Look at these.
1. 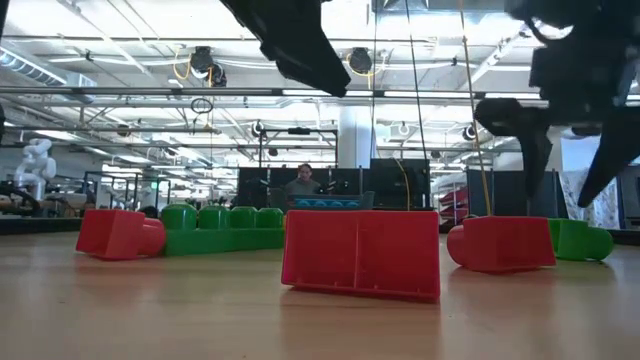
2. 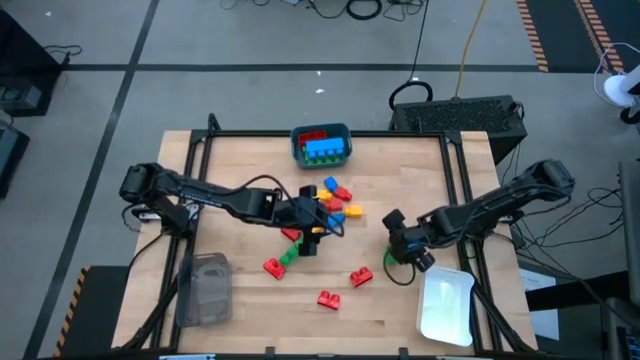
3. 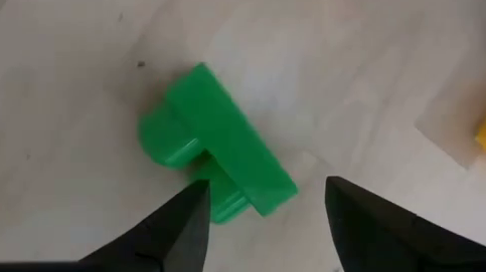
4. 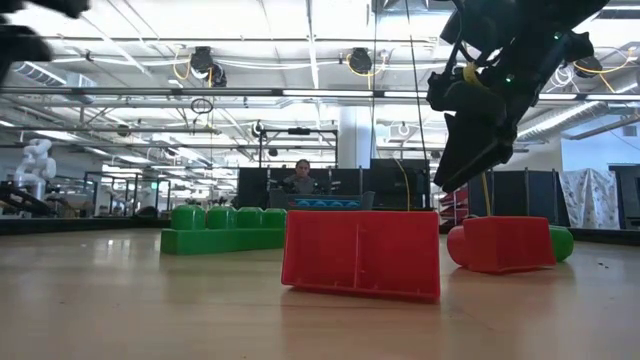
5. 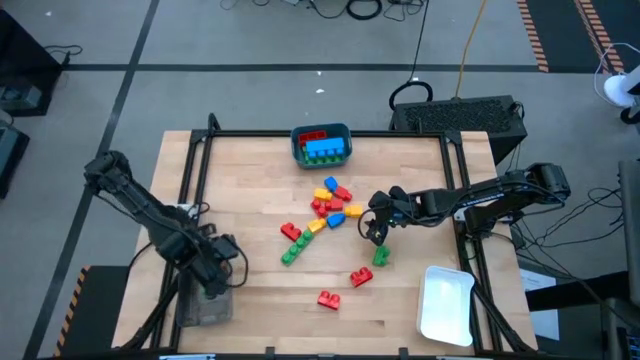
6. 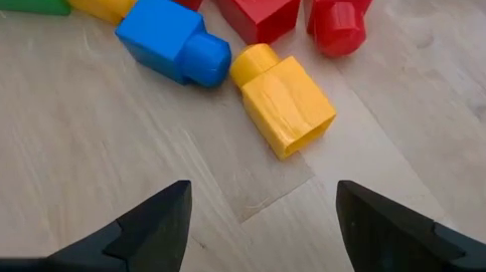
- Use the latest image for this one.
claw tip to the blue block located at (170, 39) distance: 10.3 centimeters
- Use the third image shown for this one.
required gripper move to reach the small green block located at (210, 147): Left by 1.9 centimeters, up by 1.1 centimeters, forward by 1.3 centimeters
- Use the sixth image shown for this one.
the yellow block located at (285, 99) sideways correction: Right by 1.4 centimeters
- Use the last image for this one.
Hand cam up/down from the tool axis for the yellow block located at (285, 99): Up
